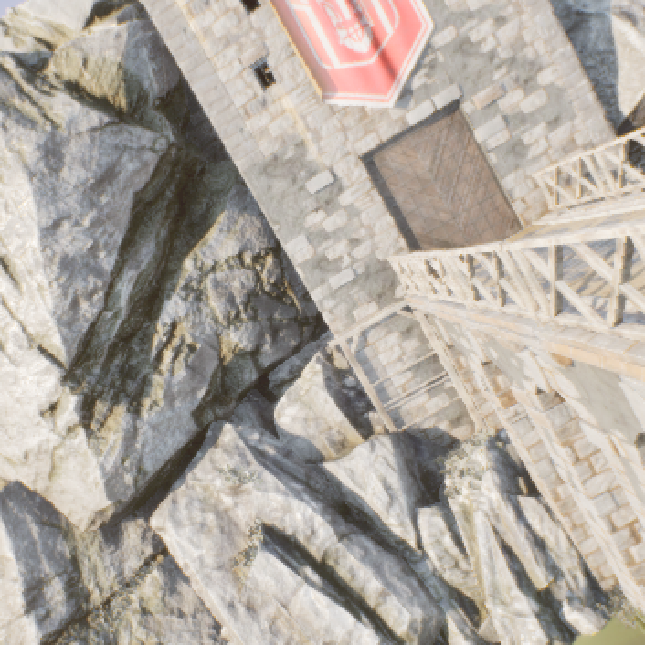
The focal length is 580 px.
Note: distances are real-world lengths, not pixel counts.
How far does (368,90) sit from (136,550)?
14759 millimetres

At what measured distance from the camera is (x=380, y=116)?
16.6 m

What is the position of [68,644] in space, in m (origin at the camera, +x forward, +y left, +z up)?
(15.21, 7.21, -9.13)

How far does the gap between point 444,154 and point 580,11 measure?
557 cm

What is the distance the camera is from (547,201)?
55.9ft

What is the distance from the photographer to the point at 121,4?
1971 centimetres

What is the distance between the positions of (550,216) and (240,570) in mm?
12547

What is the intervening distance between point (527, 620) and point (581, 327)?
1022 cm

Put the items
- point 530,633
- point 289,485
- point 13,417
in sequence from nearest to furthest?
point 530,633, point 289,485, point 13,417

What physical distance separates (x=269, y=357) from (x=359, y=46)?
29.3ft

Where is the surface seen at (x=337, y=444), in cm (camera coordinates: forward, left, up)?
(1716, -35, -366)

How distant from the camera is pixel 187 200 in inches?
737

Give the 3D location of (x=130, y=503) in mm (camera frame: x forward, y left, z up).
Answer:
(16743, 5828, -5488)

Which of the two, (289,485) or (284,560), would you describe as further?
(289,485)

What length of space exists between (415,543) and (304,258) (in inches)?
329

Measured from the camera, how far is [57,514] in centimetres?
1758

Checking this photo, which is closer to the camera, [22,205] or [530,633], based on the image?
[530,633]

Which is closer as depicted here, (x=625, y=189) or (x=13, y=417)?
(x=625, y=189)

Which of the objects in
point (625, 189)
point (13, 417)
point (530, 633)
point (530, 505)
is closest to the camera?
point (625, 189)

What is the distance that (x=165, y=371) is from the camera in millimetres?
16863

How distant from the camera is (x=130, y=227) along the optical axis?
56.3 ft

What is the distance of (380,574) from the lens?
14.8 meters

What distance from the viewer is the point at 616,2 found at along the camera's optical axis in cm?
1748
